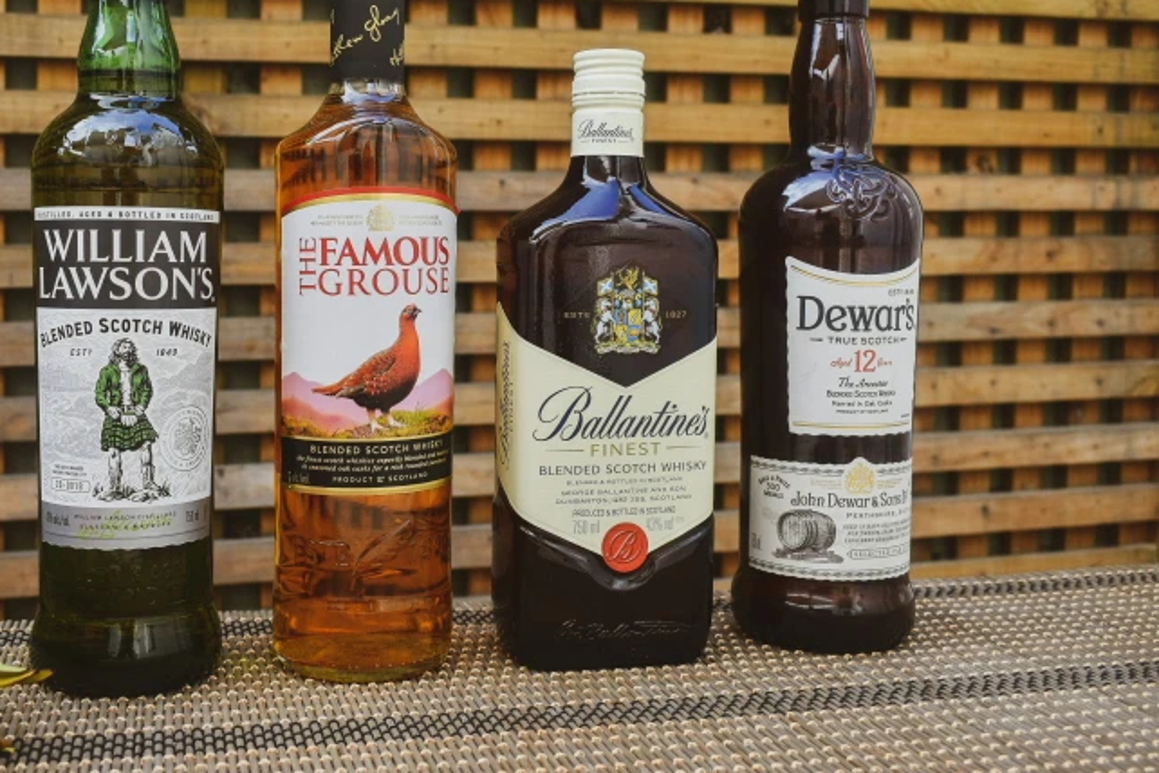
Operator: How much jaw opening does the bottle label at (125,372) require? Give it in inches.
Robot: 3
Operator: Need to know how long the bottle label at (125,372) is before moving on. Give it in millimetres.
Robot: 131
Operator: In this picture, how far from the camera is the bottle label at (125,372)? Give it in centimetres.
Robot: 71
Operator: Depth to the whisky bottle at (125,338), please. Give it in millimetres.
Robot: 707
